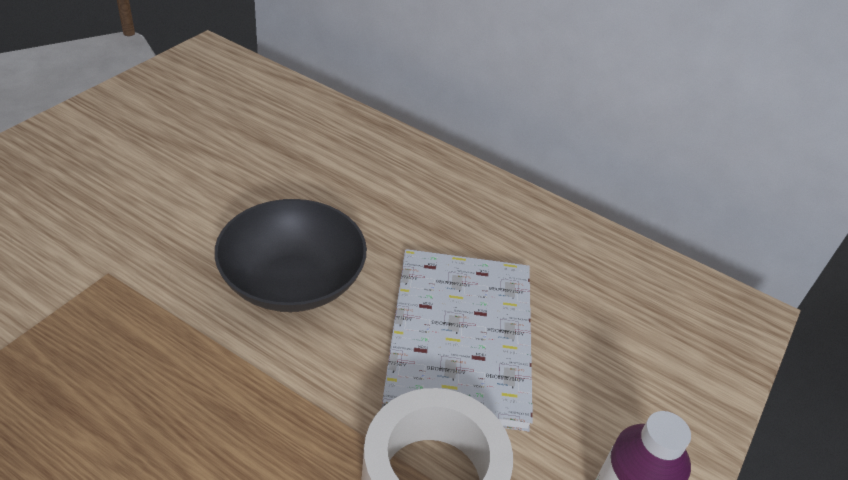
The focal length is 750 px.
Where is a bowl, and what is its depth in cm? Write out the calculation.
Pixel: (290, 254)
Endpoints: (214, 255), (365, 255)
Span in the image = 365 - 214 = 151 px
Real span ~ 13.9 cm
Depth = focal length * real span / span in the image = 750 * 13.9 / 151 = 69.0 cm
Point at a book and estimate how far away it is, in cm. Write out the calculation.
Pixel: (464, 333)
Endpoints: (393, 329), (530, 348)
Span in the image = sqrt((530 - 393)**2 + (348 - 329)**2) = 138 px
Real span ~ 12.5 cm
Depth = focal length * real span / span in the image = 750 * 12.5 / 138 = 67.9 cm
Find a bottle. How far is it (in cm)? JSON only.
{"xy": [650, 451], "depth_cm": 51.1}
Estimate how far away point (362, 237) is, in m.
0.72
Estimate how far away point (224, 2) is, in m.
2.99
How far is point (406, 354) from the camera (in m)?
0.66
